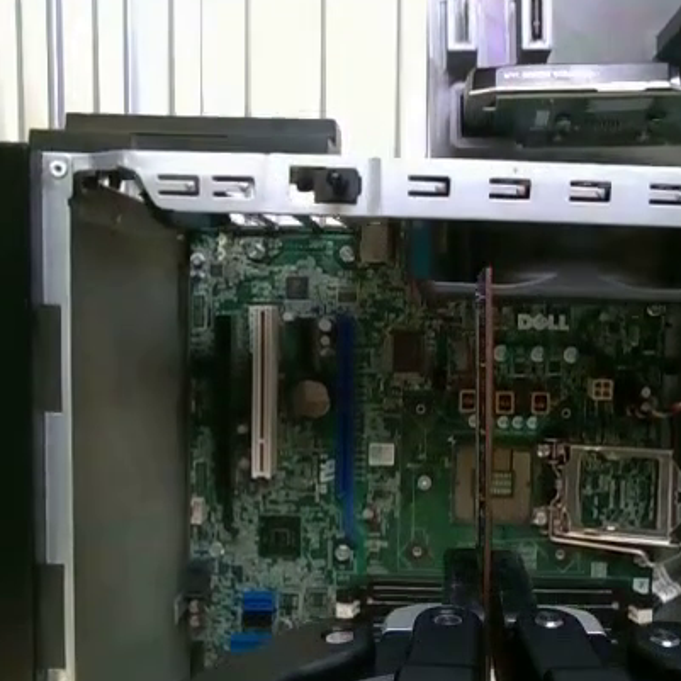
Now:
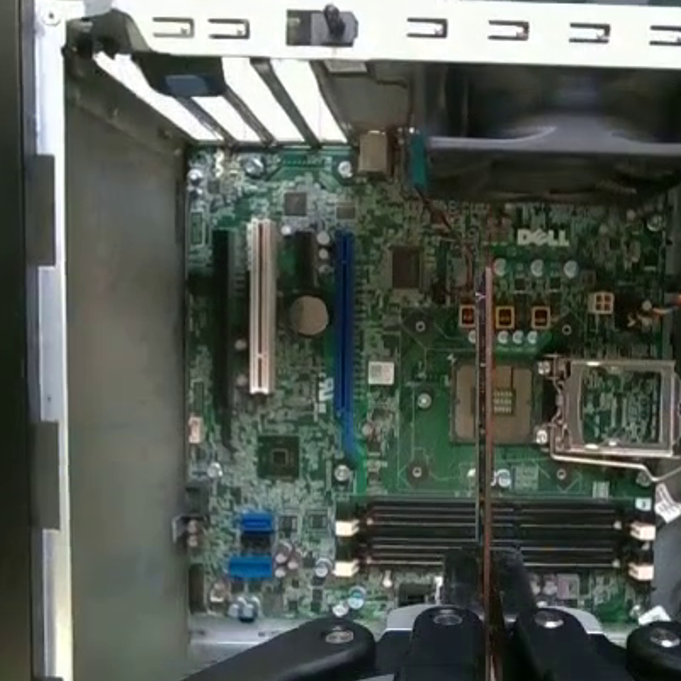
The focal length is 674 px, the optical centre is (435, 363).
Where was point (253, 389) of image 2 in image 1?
[255, 473]
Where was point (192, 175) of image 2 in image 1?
[195, 259]
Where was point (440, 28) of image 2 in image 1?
[442, 186]
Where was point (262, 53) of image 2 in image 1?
[266, 209]
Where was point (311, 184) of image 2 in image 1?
[313, 268]
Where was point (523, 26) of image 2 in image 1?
[525, 184]
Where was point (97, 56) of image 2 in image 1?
[102, 182]
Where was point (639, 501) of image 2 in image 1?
[636, 582]
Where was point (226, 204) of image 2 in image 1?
[228, 287]
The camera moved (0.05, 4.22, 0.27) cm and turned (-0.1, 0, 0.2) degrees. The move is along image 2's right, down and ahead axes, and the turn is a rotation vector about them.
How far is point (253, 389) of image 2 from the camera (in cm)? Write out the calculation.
In image 1: (255, 473)
Lens distortion: small
Corrected for the turn = (255, 473) rotated by (0.1, 0, -0.2) degrees = (255, 472)
Disparity in y = 472 - 389 = 83 px
Pixels from centre = 472 - 363 = 109 px
Depth = (focal length × move down - pixels from centre × move ahead) / disparity = (674 × 4.22 - 109 × 0.27) / 83 = (2844.28 - 29.43) / 83 = 2814.85 / 83 = 33.9 cm
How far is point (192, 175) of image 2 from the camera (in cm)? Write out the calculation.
In image 1: (195, 259)
Lens distortion: small
Corrected for the turn = (195, 259) rotated by (0.1, 0, -0.2) degrees = (195, 259)
Disparity in y = 259 - 175 = 84 px
Pixels from centre = 259 - 363 = -104 px
Depth = (focal length × move down - pixels from centre × move ahead) / disparity = (674 × 4.22 - (-104) × 0.27) / 84 = (2844.28 - (-28.08)) / 84 = 2872.36 / 84 = 34.2 cm
